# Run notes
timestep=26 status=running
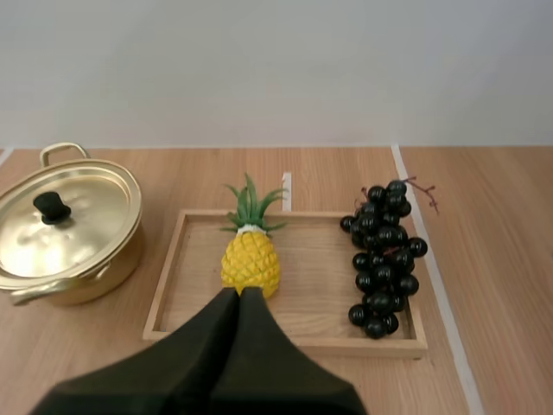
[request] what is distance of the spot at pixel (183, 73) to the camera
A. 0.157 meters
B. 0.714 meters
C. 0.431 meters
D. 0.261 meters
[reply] C
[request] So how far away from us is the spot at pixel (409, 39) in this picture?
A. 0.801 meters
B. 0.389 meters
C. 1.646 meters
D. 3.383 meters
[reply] B
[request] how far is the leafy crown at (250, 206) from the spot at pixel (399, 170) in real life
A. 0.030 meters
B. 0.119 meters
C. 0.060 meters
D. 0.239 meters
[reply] D
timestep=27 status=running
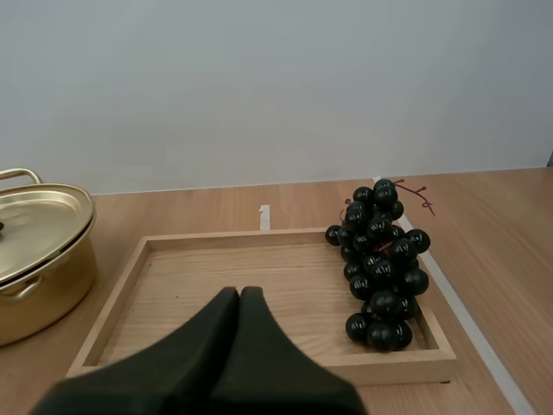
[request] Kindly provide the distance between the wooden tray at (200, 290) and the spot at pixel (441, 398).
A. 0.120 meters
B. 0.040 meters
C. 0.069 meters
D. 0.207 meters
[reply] D
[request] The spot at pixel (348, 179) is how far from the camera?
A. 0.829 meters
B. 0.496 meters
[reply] B
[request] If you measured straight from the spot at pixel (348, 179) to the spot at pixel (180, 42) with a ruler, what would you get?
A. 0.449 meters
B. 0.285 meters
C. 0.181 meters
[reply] B
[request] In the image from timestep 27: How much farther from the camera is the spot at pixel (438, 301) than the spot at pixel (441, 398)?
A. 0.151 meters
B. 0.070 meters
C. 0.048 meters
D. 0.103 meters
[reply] B
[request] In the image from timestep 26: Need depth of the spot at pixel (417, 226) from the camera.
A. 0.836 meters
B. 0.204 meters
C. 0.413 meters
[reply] C
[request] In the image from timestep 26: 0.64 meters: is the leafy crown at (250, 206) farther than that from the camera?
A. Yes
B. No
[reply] B
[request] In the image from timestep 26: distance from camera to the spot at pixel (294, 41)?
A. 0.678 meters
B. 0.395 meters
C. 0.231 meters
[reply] B
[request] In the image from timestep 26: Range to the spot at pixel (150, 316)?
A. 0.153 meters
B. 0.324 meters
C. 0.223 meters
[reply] B
